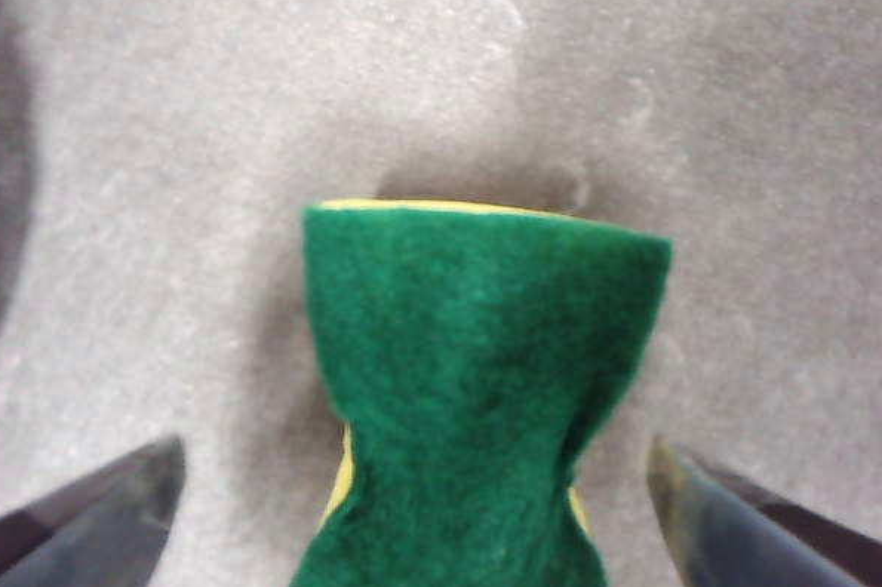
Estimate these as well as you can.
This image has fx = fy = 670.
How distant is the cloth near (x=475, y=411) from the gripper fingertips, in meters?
0.018 m.
